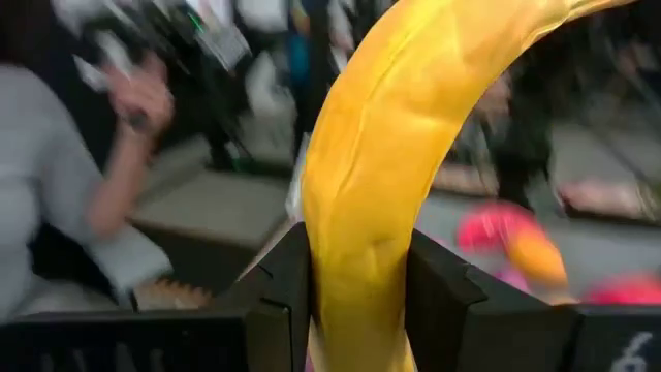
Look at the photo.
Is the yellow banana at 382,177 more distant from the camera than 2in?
Yes
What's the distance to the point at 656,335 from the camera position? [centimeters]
3.5cm
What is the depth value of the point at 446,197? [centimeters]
65.8cm
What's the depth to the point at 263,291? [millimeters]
63mm
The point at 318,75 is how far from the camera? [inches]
23.6in
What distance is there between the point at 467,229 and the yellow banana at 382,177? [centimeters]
48.7cm
